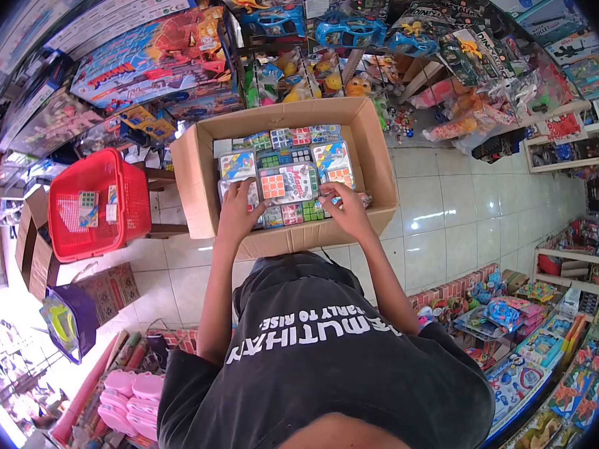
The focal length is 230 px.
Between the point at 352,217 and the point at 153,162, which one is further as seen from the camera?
the point at 153,162

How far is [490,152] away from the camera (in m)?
1.14

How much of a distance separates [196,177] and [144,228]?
0.34 meters

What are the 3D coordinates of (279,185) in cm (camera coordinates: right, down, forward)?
(-4.8, -9.5, 55.1)

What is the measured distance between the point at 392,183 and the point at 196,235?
21.03 inches

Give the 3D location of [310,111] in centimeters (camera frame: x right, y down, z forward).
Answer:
(2.9, -30.5, 56.9)

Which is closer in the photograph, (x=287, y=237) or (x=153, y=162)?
(x=287, y=237)

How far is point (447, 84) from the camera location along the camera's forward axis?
2.846 feet

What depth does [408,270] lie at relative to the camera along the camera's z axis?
57.95 inches

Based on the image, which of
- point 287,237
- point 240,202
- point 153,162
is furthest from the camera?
point 153,162

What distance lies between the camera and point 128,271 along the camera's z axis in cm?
126.8

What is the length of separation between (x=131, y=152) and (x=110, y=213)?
2.394ft

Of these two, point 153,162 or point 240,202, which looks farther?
point 153,162

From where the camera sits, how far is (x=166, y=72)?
38.0 centimetres

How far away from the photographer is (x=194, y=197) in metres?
0.54

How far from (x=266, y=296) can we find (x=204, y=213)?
267 mm

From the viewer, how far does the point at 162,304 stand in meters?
1.35

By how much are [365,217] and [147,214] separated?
2.220 feet

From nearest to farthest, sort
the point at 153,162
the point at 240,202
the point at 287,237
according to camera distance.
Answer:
the point at 240,202, the point at 287,237, the point at 153,162

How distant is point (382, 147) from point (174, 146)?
1.853ft

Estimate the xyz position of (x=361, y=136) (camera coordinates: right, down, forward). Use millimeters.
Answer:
(192, -273, 663)

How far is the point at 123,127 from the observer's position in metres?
0.60

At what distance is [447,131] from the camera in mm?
961
